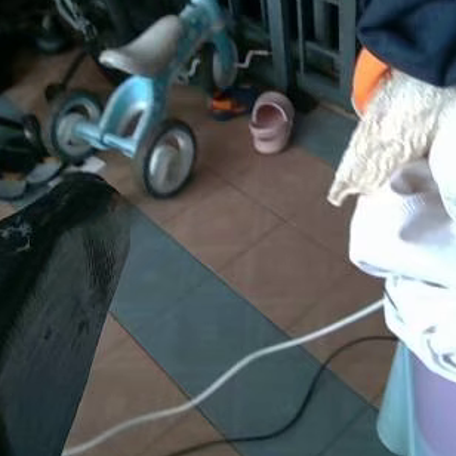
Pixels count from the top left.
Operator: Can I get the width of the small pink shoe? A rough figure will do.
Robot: 10 centimetres
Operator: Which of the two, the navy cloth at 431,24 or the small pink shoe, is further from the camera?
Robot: the small pink shoe
